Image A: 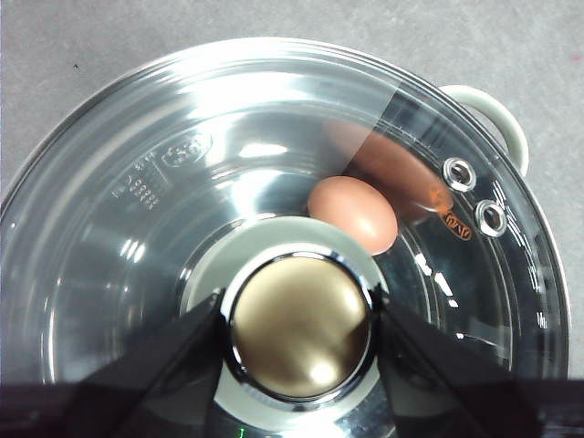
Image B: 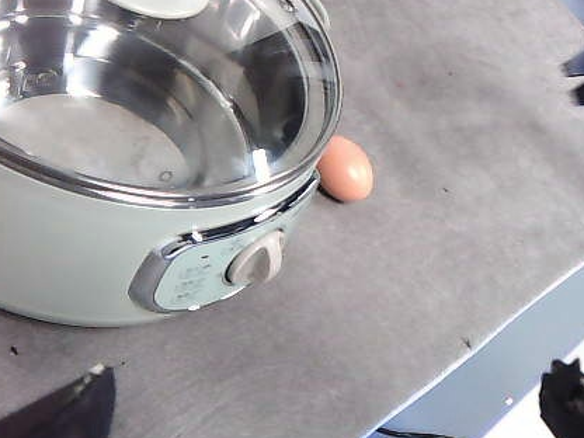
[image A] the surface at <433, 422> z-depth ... 9.0 centimetres
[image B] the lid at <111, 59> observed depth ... 45.4 centimetres
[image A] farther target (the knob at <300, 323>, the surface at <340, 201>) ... The surface at <340, 201>
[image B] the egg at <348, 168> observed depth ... 51.7 centimetres
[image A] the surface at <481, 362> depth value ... 8.7 centimetres
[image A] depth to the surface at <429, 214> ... 21.2 centimetres
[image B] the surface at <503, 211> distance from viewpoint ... 61.4 centimetres
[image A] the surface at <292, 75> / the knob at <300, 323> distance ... 12.3 centimetres
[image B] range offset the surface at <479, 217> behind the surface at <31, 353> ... 23.3 centimetres
